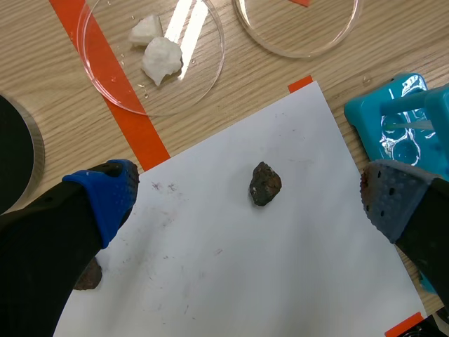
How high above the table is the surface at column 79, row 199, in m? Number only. 0.110
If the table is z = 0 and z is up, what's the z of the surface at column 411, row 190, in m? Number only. 0.121
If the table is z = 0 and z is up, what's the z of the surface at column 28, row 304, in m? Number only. 0.128
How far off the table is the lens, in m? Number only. 0.194
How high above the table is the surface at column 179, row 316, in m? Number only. 0.000
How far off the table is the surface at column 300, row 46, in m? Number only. 0.000
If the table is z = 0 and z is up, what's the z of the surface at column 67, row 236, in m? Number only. 0.116
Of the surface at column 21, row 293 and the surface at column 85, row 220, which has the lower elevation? surface at column 85, row 220
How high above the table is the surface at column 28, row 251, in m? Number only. 0.128
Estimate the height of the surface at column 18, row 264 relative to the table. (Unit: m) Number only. 0.130
